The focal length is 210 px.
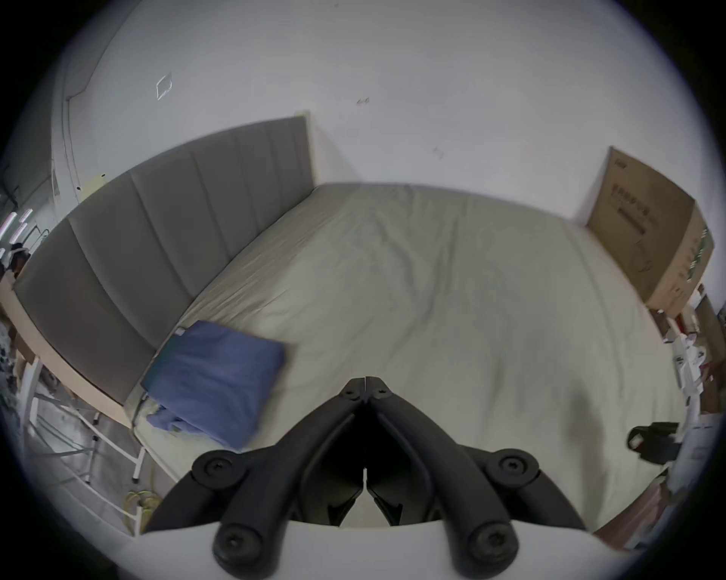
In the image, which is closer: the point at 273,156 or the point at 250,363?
the point at 250,363

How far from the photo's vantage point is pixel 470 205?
723mm

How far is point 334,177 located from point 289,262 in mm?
681

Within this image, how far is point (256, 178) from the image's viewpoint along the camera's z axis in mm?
559

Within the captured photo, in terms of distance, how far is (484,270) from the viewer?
1.469 feet

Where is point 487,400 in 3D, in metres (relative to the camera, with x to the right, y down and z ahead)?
(0.177, 0.158, 0.250)

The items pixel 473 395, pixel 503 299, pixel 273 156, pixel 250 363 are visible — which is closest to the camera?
pixel 473 395

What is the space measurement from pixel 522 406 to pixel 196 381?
0.507m

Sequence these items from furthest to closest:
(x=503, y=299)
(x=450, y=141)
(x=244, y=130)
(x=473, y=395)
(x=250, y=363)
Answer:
(x=450, y=141) > (x=244, y=130) > (x=503, y=299) > (x=250, y=363) > (x=473, y=395)

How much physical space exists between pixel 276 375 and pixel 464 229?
1.994 ft

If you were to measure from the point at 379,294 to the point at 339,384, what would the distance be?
0.187m

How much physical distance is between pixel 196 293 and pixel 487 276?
2.274 feet

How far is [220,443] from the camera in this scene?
0.655ft

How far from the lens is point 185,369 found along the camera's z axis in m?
0.274

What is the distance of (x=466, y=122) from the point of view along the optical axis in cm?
64.8

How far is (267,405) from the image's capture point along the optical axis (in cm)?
26.0

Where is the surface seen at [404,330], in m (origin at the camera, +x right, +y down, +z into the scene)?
(0.068, 0.065, 0.349)

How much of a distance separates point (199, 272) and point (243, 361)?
29.2 cm

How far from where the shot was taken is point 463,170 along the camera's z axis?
0.803 metres

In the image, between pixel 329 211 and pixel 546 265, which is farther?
pixel 329 211

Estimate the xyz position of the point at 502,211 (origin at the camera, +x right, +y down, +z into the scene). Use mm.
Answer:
(551, -316, 703)

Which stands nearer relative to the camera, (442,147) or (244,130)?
(244,130)

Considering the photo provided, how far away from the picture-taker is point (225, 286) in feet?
1.482
